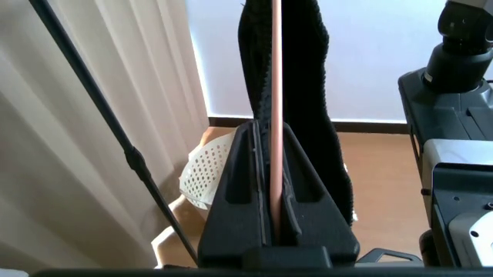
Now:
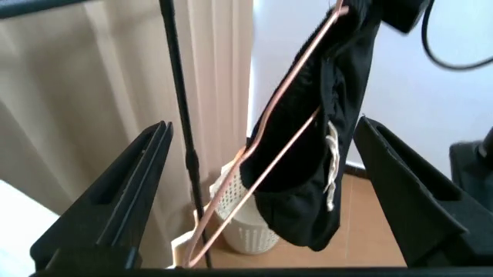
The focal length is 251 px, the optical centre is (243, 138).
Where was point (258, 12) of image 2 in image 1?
out of view
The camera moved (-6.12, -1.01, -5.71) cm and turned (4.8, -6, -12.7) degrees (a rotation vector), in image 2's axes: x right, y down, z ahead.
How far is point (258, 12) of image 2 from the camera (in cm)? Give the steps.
Same point in image 1: out of view, so can't triangulate
Depth by eye ≈ 112.4 cm
